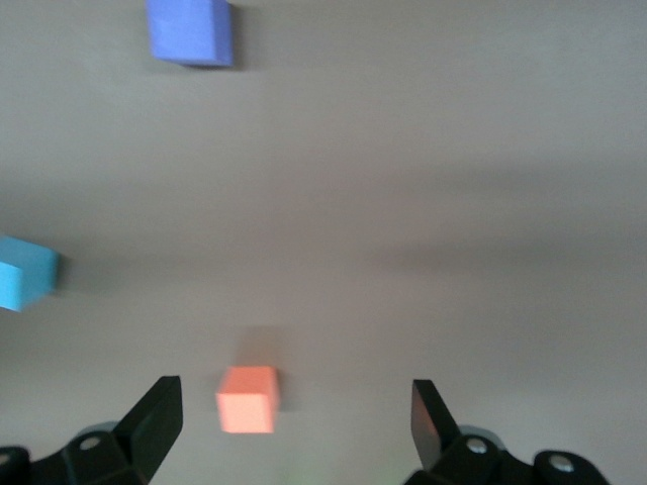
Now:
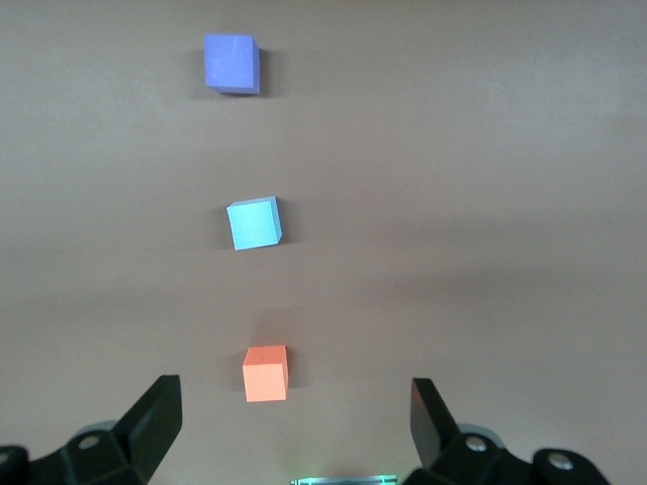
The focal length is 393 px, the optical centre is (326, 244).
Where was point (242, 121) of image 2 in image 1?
[211, 102]
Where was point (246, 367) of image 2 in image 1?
[225, 396]
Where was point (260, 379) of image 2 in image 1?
[241, 410]
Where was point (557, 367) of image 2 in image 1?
[599, 401]
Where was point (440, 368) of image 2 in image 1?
[455, 397]
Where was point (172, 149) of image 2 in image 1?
[127, 137]
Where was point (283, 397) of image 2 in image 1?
[269, 429]
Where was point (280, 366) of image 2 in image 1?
[263, 395]
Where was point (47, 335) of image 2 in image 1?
[6, 348]
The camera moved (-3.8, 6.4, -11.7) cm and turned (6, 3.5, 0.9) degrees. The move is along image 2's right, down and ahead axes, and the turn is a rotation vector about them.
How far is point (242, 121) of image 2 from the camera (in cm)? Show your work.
Same point in image 1: (211, 102)
Lens distortion: small
Without the rotation = (211, 102) rotated by (-6, -3.5, -0.9) degrees = (187, 147)
Parallax in x = 187 - 242 = -55 px
Pixels from centre = 187 - 326 = -139 px
Depth = (focal length · move right - pixels from centre · move ahead) / parallax = (393 · (-3.8) - (-139) · (-11.7)) / (-55) = (-1493.4 - 1626.3) / (-55) = -3119.7 / (-55) = 56.7 cm
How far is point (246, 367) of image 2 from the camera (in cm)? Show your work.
Same point in image 1: (225, 396)
Lens distortion: small
Without the rotation = (225, 396) rotated by (-6, -3.5, -0.9) degrees = (196, 451)
Parallax in y = 451 - 367 = 84 px
Pixels from centre = 451 - 244 = 207 px
Depth = (focal length · move down - pixels from centre · move ahead) / parallax = (393 · 6.4 - 207 · (-11.7)) / 84 = (2515.2 - (-2421.9)) / 84 = 4937.1 / 84 = 58.8 cm
